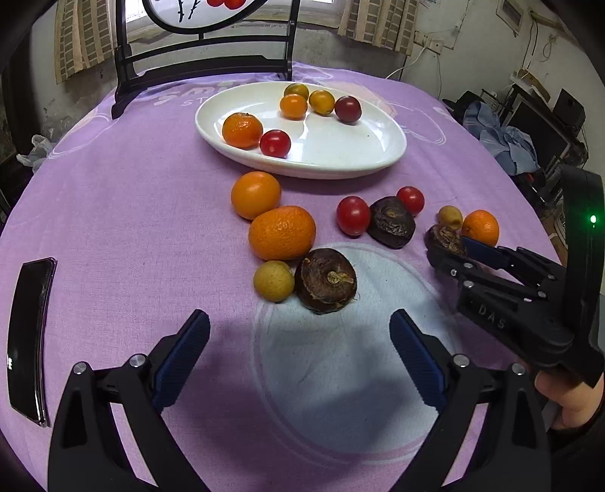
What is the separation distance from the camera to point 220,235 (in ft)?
0.562

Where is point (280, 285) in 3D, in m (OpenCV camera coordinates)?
(-0.011, 0.021, 0.135)

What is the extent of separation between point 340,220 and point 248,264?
7.6cm

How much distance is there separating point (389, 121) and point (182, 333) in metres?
0.334

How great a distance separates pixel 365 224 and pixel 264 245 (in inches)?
3.25

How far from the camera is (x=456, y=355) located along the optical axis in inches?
2.63

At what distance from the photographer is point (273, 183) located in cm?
17.0

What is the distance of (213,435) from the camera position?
3.77 inches

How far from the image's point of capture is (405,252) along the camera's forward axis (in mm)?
185

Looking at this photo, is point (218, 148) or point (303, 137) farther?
point (303, 137)

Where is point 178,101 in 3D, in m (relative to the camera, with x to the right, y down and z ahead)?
(-0.205, -0.251, 0.297)

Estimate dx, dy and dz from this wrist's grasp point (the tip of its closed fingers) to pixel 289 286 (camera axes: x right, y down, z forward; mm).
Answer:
(-5, -13, 8)

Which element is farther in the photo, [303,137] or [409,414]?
[303,137]

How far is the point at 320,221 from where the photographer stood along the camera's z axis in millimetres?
191

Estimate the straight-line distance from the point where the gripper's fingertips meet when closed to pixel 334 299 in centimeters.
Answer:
2.3

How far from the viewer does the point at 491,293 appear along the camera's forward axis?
9.9 cm

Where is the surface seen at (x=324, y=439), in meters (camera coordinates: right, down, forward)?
(0.015, 0.112, 0.102)

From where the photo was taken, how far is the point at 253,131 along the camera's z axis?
0.208 metres

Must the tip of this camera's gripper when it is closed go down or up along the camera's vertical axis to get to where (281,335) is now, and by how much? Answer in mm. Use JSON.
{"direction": "down", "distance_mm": 19}

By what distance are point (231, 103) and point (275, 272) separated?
0.271 metres

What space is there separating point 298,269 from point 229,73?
18.72 inches

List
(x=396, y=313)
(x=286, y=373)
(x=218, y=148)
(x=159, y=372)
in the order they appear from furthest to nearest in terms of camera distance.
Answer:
(x=218, y=148) > (x=286, y=373) > (x=396, y=313) > (x=159, y=372)

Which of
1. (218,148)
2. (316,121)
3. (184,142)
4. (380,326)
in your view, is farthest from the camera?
(316,121)

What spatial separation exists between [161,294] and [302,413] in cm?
12.0

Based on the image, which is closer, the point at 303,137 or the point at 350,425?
the point at 350,425

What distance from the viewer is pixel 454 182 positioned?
261 millimetres

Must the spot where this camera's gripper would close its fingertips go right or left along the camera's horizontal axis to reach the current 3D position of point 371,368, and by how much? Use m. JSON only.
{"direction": "right", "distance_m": 0.047}
